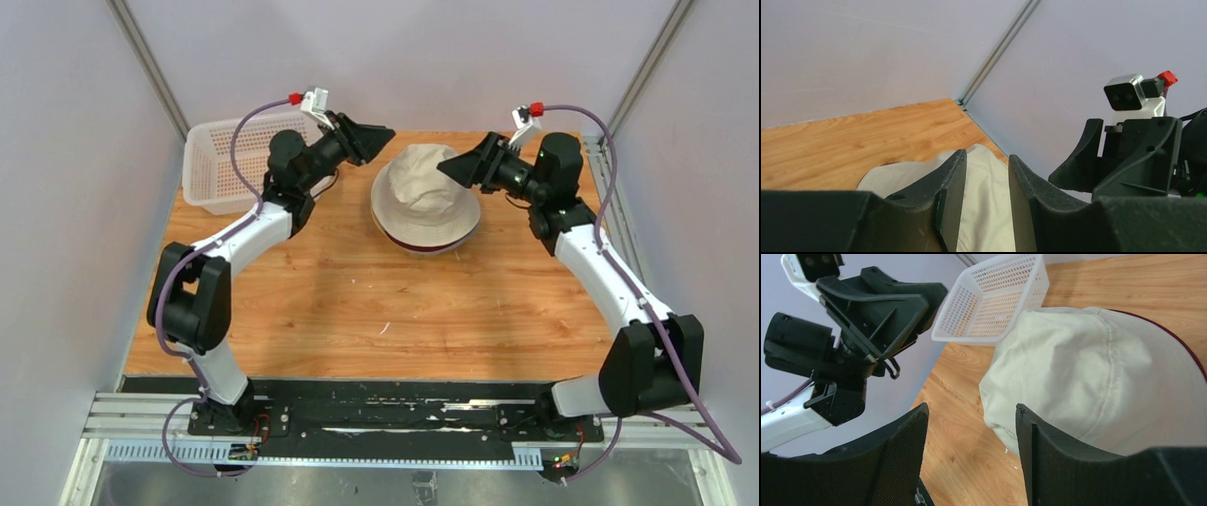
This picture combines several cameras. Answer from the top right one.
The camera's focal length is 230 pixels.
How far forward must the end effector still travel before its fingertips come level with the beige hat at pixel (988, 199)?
~0.3 inches
